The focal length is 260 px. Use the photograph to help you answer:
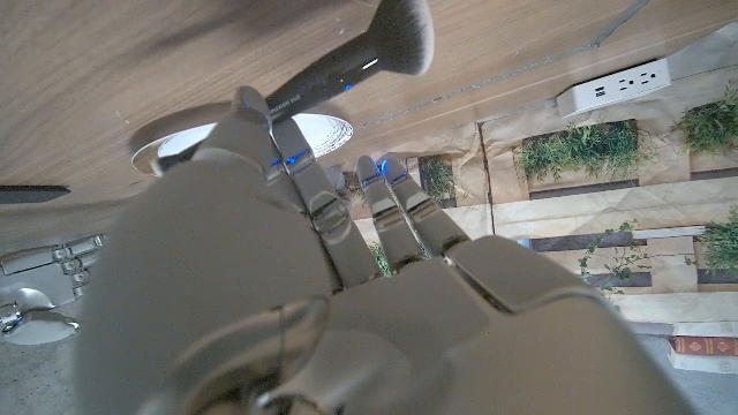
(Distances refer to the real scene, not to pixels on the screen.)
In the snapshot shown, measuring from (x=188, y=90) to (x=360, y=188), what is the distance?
0.499m

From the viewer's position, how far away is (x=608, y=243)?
0.547 m

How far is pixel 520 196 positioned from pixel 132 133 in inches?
25.71

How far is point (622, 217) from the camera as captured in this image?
1.767 ft

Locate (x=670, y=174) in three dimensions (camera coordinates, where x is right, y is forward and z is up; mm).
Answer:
(610, 514, 71)

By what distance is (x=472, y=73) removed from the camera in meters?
0.301

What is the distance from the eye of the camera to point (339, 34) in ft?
0.568

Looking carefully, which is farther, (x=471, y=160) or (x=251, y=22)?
(x=471, y=160)

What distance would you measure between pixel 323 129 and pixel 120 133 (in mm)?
206

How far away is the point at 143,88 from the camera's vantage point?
17.8cm

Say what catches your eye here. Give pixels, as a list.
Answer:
- brush (334, 69)
- plate (179, 145)

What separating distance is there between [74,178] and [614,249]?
3.005 ft

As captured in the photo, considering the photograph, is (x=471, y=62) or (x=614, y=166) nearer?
(x=471, y=62)

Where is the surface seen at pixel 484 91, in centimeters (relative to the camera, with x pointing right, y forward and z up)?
(18.4, 38.9, 16.9)

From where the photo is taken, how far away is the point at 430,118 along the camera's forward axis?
461 mm

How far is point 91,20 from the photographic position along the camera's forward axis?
120 mm

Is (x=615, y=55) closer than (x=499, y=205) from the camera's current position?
Yes

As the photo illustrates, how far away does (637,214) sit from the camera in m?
0.532
